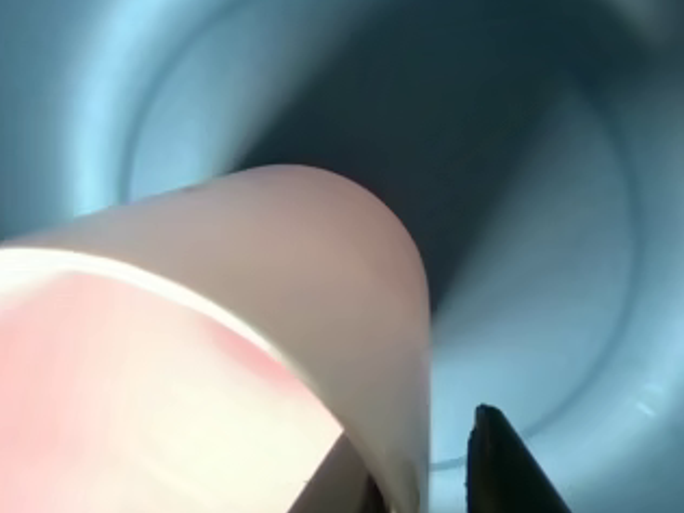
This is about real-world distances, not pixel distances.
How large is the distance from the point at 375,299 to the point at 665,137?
0.07 metres

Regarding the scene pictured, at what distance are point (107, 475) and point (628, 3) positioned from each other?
0.13m

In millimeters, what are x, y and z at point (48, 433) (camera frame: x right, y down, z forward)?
(-49, 30, 126)

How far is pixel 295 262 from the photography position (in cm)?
10.5

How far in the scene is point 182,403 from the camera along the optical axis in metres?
0.15

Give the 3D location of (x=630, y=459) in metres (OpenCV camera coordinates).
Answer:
(0.061, 0.043, 0.144)

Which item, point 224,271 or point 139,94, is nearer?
point 224,271

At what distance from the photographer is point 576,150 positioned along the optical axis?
0.14 m

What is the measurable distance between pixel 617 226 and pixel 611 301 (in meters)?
0.02

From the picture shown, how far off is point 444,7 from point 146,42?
62 mm

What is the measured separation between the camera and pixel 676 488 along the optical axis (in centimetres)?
13.6

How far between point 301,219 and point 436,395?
0.06m

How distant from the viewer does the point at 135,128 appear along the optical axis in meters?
0.15

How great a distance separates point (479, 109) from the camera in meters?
0.14

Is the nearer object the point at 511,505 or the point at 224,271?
the point at 511,505

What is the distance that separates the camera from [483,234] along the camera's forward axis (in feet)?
0.49

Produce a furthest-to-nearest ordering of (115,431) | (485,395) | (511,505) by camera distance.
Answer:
(485,395) > (115,431) > (511,505)

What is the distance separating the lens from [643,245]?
0.449 feet

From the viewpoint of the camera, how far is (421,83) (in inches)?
5.52

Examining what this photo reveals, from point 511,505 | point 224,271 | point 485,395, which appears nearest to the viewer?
point 511,505

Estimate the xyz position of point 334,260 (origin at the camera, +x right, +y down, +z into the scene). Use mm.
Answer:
(-1, 1, 113)

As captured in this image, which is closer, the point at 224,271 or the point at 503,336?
the point at 224,271
